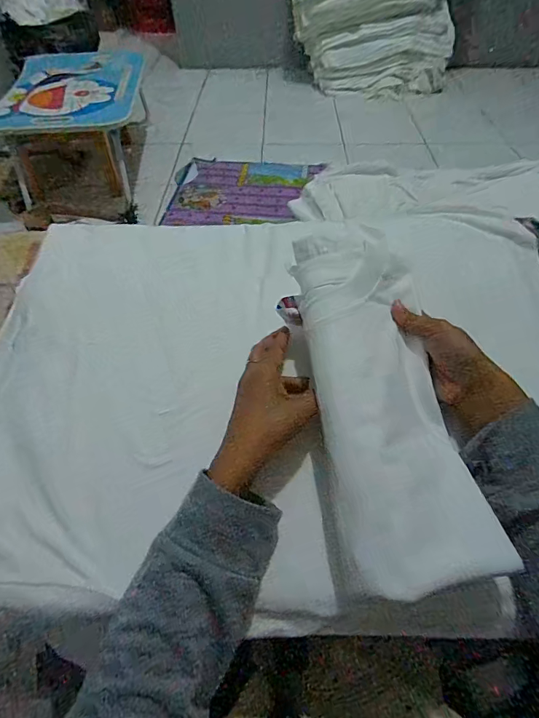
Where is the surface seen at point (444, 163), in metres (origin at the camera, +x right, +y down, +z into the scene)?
(0.698, -0.781, 1.636)

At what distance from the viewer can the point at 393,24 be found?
1.625 m

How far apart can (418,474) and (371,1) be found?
1959 millimetres

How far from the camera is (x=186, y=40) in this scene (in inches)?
75.54

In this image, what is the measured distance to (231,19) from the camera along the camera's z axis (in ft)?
5.887

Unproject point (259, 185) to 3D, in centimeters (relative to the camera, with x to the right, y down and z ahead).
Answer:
(-3.2, -56.6, 132.7)

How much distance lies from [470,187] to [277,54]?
111.5 cm

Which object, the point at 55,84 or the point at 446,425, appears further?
the point at 55,84

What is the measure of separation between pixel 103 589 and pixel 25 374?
22.5 centimetres

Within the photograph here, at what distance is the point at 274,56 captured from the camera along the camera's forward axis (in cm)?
177.6

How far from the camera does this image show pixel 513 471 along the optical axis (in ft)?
1.144

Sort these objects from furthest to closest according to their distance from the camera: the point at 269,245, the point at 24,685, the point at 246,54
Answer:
the point at 246,54 > the point at 269,245 > the point at 24,685

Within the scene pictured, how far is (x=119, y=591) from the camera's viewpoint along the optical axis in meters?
0.334

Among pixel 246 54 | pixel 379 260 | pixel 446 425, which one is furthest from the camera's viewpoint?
pixel 246 54

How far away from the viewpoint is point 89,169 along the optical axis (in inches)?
48.36

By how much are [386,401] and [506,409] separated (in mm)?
102

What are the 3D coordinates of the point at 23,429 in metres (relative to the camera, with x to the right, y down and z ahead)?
(-0.236, 0.068, 0.391)

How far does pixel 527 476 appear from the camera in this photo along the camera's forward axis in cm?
34.3

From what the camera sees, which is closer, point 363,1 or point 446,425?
point 446,425

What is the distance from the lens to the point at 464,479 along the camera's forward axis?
34.5cm

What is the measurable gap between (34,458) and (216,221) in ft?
3.235

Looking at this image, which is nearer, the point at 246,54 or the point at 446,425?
the point at 446,425

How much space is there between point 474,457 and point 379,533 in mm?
121
